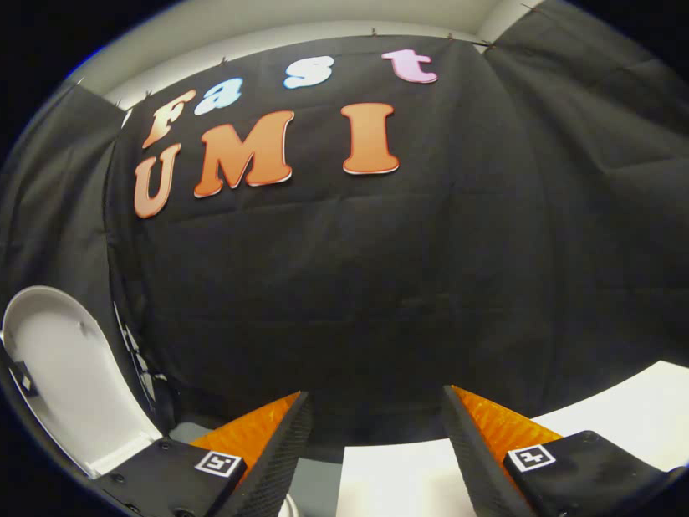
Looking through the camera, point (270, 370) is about 0.882m away.
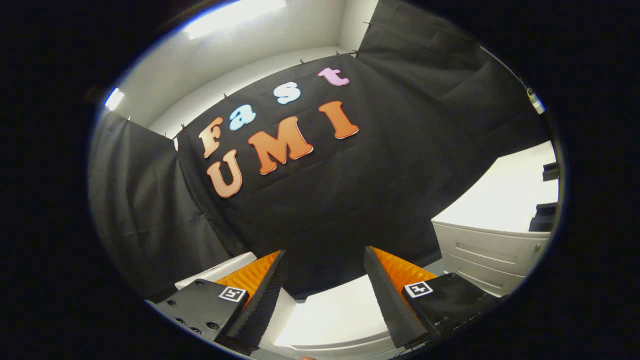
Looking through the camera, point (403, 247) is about 0.970m away.
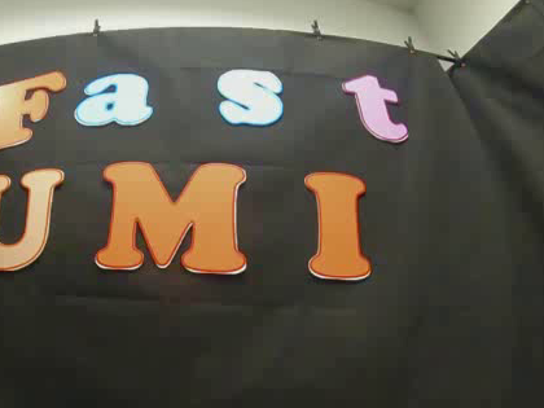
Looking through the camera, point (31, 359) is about 0.879m away.
